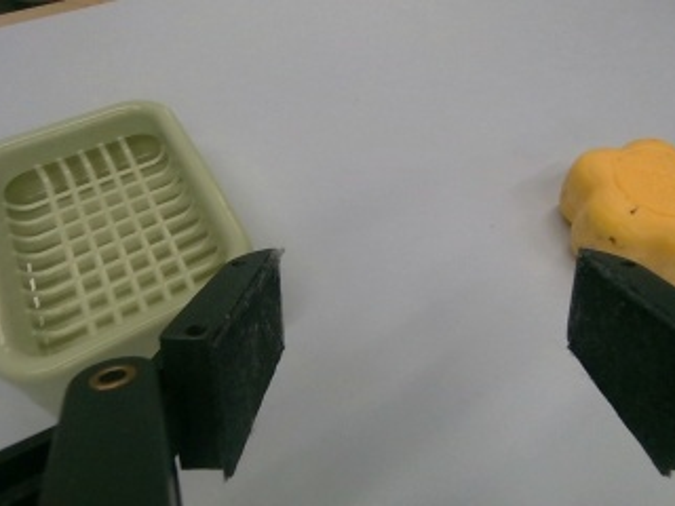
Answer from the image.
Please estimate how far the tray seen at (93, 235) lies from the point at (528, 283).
17.6 cm

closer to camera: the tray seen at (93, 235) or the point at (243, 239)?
the point at (243, 239)

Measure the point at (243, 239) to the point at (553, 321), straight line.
12.2 cm

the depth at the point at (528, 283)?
18.4 cm

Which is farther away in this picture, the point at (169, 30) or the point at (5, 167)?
the point at (169, 30)

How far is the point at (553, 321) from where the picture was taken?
17.2 cm

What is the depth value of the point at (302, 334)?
17.6 cm

